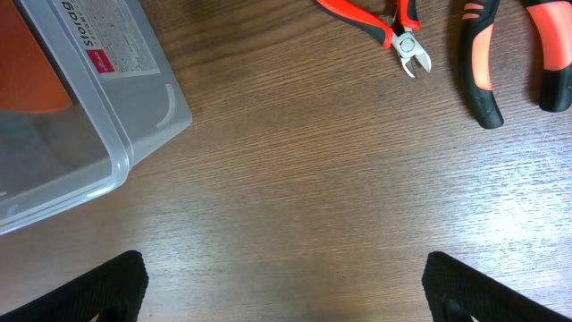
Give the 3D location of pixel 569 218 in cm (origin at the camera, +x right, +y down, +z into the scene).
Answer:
(20.7, 4.2, 20.8)

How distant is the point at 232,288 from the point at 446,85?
0.872 ft

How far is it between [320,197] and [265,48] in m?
0.123

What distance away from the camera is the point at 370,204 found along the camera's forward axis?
0.769ft

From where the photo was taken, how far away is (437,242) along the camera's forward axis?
0.235 meters

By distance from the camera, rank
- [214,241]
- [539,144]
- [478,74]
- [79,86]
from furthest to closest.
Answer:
[214,241] → [539,144] → [478,74] → [79,86]

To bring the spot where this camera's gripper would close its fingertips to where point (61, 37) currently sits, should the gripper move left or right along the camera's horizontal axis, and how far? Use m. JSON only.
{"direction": "left", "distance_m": 0.097}

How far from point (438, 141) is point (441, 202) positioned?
0.050 m

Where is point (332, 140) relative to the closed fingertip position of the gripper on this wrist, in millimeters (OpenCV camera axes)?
(38, -49, 126)

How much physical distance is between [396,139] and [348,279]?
13.9 centimetres

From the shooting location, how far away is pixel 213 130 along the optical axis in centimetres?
23.7

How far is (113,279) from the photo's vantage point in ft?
0.257

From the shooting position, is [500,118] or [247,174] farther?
[247,174]

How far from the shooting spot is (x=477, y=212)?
219 mm

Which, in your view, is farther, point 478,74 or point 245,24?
point 245,24

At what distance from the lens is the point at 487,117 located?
0.181 metres

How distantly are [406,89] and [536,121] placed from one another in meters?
0.086

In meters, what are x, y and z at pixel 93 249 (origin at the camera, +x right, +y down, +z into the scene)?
(-0.212, 0.100, 0.320)

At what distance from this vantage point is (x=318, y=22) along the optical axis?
193 mm

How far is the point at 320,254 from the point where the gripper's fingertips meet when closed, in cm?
17.8

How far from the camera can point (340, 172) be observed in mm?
229

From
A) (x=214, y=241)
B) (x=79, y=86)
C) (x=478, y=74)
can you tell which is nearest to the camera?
(x=79, y=86)

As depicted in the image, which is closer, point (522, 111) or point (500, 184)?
point (522, 111)

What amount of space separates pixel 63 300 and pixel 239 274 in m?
0.243

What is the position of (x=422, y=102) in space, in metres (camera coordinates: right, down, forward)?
(0.096, -0.040, 0.199)

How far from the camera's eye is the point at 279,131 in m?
0.227

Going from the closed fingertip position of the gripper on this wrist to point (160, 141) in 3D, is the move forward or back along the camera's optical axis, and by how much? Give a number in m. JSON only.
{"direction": "forward", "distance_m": 0.083}
